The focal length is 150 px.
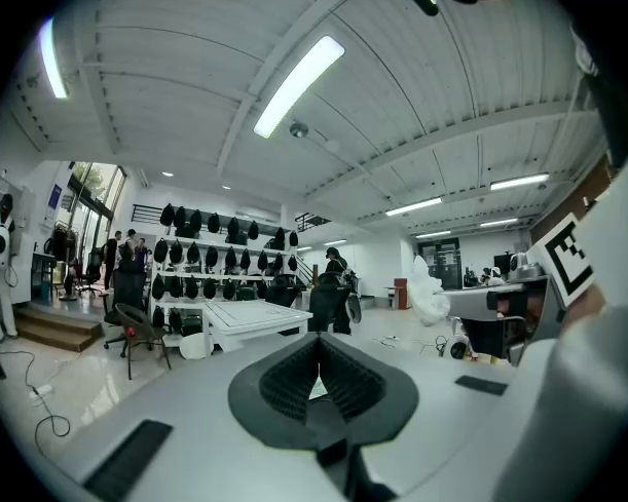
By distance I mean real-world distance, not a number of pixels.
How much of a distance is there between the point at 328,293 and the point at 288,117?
1986 mm

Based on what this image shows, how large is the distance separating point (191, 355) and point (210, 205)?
255.36 inches

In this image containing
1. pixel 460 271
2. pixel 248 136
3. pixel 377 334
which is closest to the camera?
pixel 248 136

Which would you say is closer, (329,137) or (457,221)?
(329,137)

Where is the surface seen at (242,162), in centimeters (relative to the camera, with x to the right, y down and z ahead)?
(-118.9, -146.9, 226.8)

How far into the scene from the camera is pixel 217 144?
71.34 inches

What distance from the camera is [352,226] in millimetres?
4354

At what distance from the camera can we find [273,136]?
1785 millimetres

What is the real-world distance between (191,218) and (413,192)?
3.94m

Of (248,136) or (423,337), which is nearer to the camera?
(248,136)

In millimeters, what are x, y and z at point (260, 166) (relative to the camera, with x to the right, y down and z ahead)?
(-908, -1438, 2407)

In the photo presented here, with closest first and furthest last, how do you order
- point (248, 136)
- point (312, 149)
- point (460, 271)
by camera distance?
point (248, 136)
point (312, 149)
point (460, 271)

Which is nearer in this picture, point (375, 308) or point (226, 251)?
point (226, 251)

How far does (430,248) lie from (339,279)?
5.54 meters

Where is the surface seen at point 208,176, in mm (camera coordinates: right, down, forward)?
(-1797, -1288, 2230)

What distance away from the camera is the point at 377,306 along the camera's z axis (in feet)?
15.42

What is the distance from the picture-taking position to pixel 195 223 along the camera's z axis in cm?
162.6

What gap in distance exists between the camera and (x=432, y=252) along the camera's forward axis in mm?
4978

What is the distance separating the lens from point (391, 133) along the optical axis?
1.64 m

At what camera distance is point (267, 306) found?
4.009 feet

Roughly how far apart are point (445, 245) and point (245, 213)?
28.287 feet

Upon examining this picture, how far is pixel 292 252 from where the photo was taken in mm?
2561

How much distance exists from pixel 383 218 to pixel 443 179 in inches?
72.43
